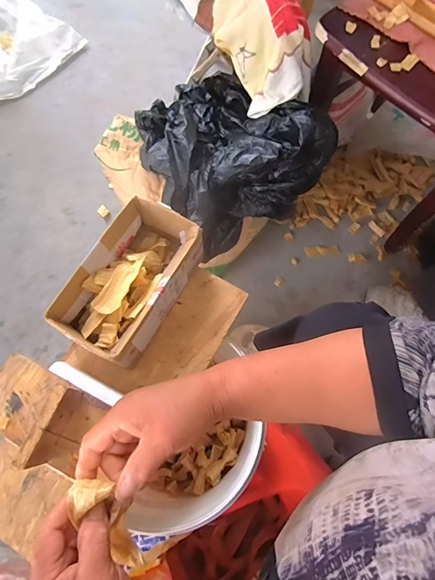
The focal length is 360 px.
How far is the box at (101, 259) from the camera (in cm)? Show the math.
Endpoints: (177, 213), (82, 348)
Real size ~ 23.5 cm
Size in the image = sqrt((177 - 82)**2 + (348 - 213)**2) = 165 px
Distance from the camera = focal length * real size / size in the image = 360 * 23.5 / 165 = 51.3 cm
